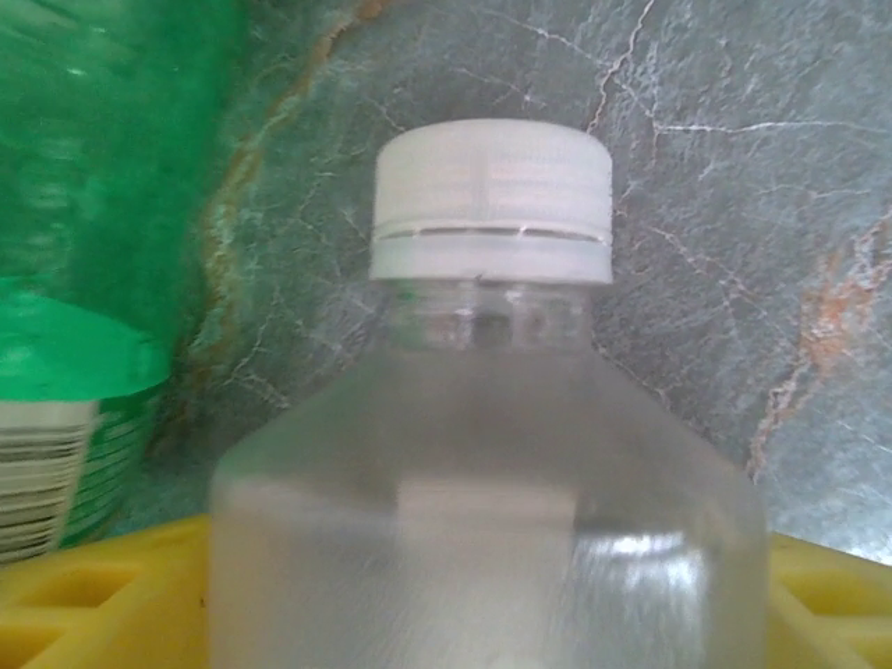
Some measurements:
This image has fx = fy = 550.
Would pushing the green bottle at (113,84) to the left, as seen from the camera, move it toward the ridged white cap at (491,215)?
No.

For a person standing opposite the camera and facing it, which side of the green bottle at (113,84) is the white-capped bottle at (428,563) on from their point of view, right or left?
Left.

Reading the image from its top edge downward, does the ridged white cap at (491,215) come before the white-capped bottle at (428,563)?
Yes.

